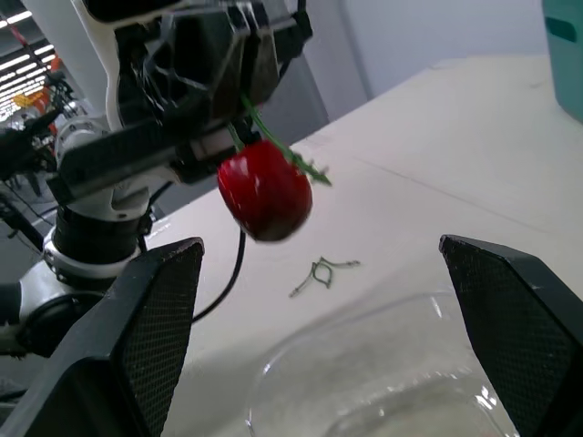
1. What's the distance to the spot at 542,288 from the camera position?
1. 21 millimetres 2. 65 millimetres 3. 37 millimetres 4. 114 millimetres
2.
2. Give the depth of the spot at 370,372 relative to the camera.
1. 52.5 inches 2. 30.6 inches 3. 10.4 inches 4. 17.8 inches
3.
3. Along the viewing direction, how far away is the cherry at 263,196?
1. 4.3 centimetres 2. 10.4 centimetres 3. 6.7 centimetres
2.
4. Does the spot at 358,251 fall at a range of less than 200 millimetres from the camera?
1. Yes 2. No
2.
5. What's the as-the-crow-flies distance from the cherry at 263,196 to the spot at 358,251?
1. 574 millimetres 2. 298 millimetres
2.
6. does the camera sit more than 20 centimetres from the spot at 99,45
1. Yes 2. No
2.
